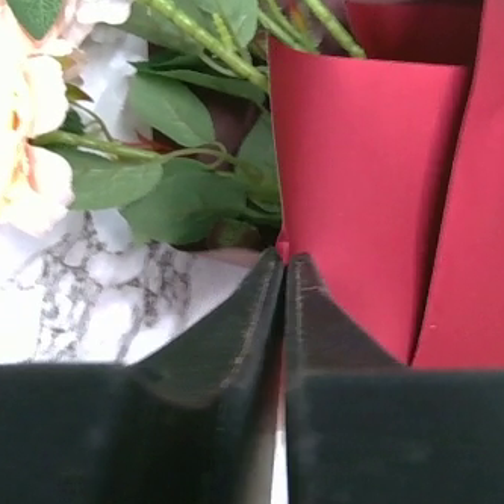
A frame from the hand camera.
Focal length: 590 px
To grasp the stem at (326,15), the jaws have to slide right.
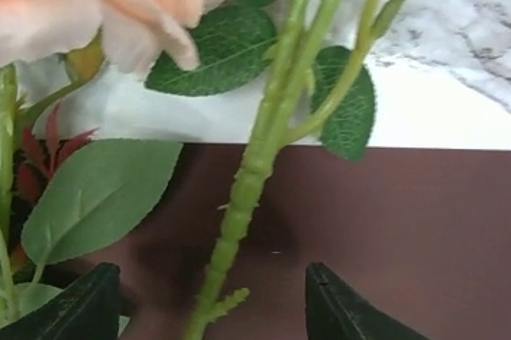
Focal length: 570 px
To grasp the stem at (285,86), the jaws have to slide right.
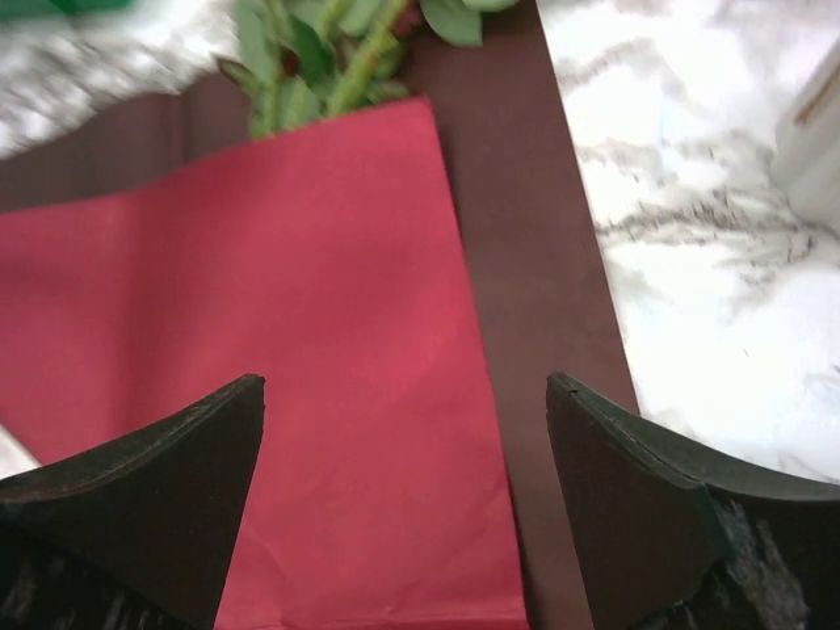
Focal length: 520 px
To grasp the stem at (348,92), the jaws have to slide left.
